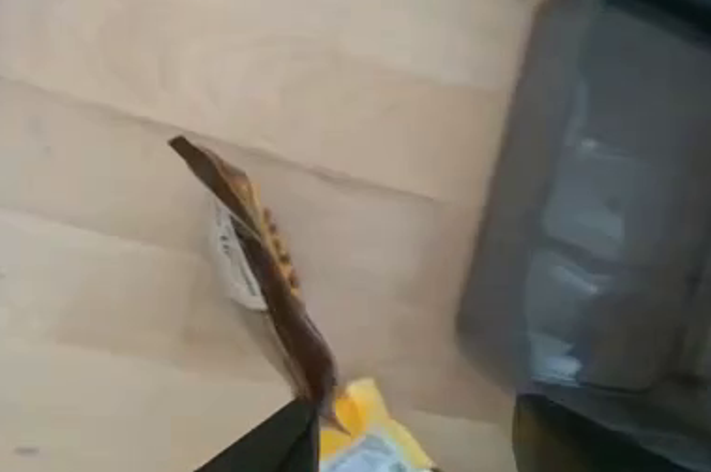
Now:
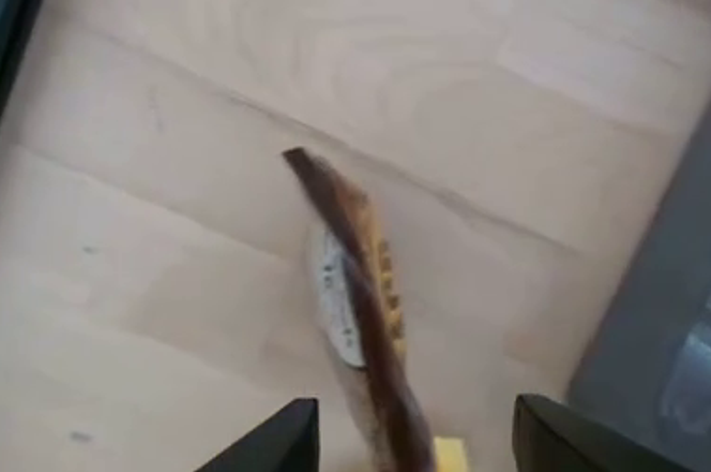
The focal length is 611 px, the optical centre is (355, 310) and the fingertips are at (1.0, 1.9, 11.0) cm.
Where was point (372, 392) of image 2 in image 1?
[277, 329]
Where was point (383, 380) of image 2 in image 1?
[287, 319]
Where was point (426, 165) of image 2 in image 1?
[295, 146]
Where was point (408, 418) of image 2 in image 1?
[313, 347]
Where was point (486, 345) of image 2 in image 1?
[378, 294]
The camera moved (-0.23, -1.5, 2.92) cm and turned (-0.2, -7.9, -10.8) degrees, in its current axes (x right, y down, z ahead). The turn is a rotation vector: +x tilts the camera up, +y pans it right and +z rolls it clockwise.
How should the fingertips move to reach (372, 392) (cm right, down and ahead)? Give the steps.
Match in image 1: (277, 329)
Lens distortion: small
With the camera's turn undone = (277, 329) rotated by (0.2, 7.9, 10.8) degrees = (359, 320)
Shift in y = 320 - 392 = -72 px
Pixels from centre = 320 - 310 = 10 px
Depth = (focal length * move down - pixels from centre * move ahead) / shift = (611 * (-1.5) - 10 * 2.92) / (-72) = (-916.5 - 29.2) / (-72) = -945.7 / (-72) = 13.1 cm
Right of the camera = (x - centre x) * depth / focal length = (372 - 355) * 13.1 / 611 = 0.4 cm
Down from the camera = (y - centre y) * depth / focal length = (392 - 310) * 13.1 / 611 = 1.8 cm
From the fingertips = (right, down, depth) - fingertips = (0.4, 1.8, 13.1) - (1.0, 1.9, 11.0) = (-0.6, -0.1, 2.1) cm
Would closing now pinch that exact spot? no
